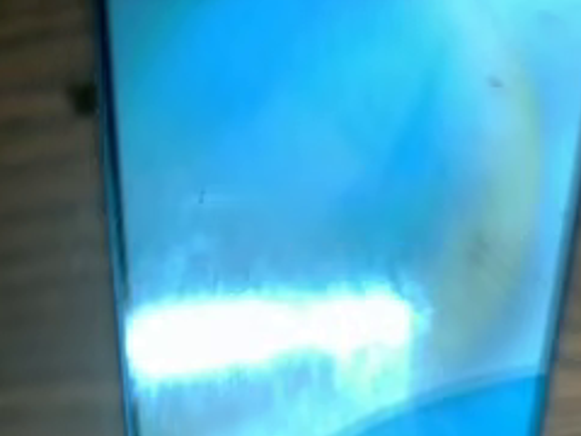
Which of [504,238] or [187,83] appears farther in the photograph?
[504,238]

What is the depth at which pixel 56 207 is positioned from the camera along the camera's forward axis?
12.3 cm

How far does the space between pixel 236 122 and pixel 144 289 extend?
0.108 ft

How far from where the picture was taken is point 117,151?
12.0 cm

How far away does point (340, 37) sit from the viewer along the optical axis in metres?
0.116

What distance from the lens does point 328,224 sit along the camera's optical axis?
13.0cm

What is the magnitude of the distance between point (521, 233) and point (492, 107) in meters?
0.025

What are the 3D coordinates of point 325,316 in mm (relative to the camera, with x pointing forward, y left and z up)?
(139, -6, -17)

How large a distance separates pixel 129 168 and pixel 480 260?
62 mm

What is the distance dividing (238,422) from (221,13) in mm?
75

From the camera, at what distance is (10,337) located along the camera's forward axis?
13.3 centimetres

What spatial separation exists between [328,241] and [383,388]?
0.111 feet

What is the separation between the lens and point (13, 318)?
132 millimetres

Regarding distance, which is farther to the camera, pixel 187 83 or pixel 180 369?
pixel 180 369

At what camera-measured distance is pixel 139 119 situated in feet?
0.387

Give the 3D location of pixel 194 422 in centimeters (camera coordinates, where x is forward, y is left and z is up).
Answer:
(14.6, 1.7, -3.6)

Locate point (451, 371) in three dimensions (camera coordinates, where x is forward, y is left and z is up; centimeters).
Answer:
(14.9, -3.0, -2.8)

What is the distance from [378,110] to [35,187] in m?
0.055

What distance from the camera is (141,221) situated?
12.6 centimetres

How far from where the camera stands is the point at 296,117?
4.76 inches
